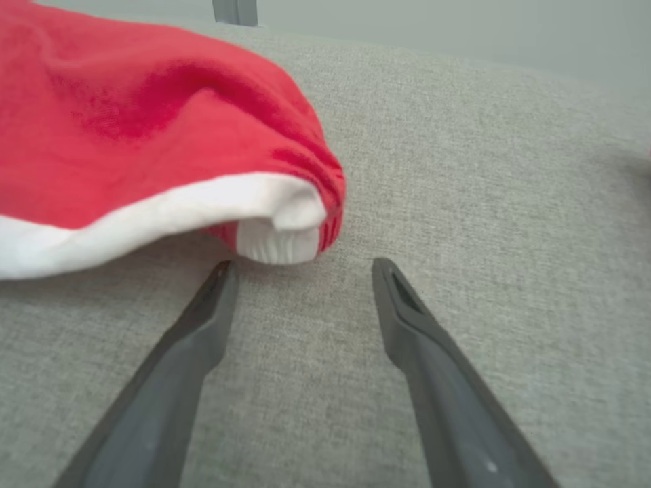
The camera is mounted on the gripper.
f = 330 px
Need depth of the plain pale wall seen at (468, 26) from the camera. About 46.3 centimetres.
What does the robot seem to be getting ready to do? Grasp the garment, perhaps to fold it
Say the depth of pixel (462, 342). The depth is 10.5 centimetres.
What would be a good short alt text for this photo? Open gripper near red and white fabric
is the camera less than 30 centimetres away from pixel (449, 65) yep
At what distance from the camera does pixel (269, 257) appear? Around 8.7 centimetres.
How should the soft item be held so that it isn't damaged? Pinch a fold gently, without yanking
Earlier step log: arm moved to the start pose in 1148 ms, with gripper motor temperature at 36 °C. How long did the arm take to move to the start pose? 1148 ms
